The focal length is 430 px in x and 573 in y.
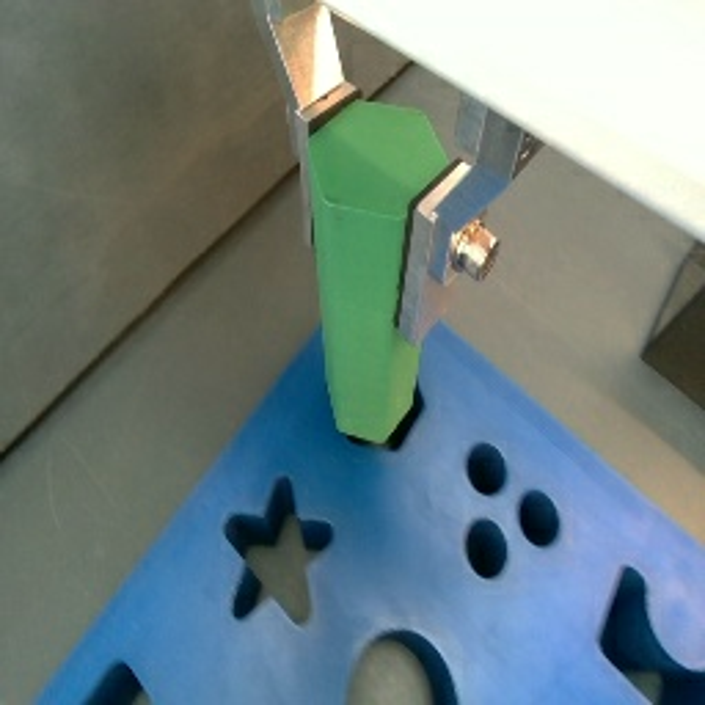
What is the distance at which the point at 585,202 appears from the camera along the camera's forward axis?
33.0cm

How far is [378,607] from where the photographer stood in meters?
0.172

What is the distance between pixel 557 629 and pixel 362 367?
0.367ft

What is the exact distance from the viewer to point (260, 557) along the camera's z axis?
0.728ft

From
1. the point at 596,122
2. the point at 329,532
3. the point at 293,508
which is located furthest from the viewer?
the point at 293,508

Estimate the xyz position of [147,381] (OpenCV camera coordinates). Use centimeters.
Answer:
(-12.1, 1.2, 26.3)

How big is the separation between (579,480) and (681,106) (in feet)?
0.528

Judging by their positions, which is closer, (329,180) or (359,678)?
(329,180)

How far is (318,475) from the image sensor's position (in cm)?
19.2

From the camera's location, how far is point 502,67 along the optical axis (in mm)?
73

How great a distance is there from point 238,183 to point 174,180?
4.4cm

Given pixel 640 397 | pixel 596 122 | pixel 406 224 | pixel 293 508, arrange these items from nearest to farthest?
pixel 596 122, pixel 406 224, pixel 293 508, pixel 640 397

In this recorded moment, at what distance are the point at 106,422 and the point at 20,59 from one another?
15.1 cm

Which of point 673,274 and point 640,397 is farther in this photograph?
point 673,274

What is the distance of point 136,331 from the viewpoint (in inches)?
10.89

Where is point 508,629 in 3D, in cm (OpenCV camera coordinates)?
(6.5, 8.2, 17.0)

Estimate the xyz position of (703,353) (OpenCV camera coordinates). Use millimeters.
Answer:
(211, -1, 250)

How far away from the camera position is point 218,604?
17.2 cm

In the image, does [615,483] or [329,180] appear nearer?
[329,180]

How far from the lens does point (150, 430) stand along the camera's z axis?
0.825ft

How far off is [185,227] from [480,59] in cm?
24.7

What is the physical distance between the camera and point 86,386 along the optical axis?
10.28 inches

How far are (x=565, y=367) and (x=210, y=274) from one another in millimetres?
239
